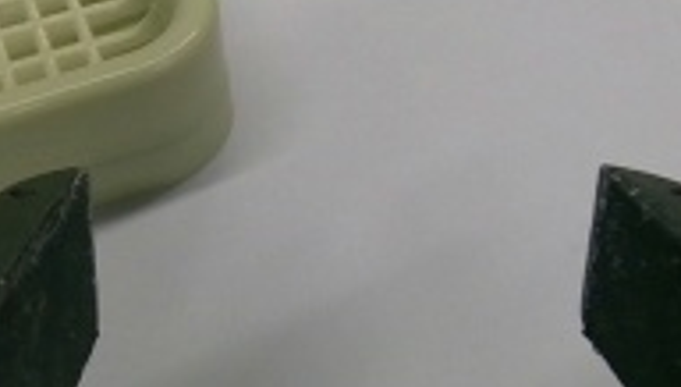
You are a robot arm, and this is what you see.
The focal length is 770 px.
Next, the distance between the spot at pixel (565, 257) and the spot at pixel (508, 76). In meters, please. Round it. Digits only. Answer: 0.05
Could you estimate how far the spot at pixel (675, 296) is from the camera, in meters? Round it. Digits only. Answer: 0.09
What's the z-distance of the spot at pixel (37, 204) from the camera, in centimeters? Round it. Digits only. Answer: 9
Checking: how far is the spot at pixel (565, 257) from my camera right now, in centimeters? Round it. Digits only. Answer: 16
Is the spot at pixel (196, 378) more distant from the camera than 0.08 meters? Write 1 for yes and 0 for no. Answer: 1
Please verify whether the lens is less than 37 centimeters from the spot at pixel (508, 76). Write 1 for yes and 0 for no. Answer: 1
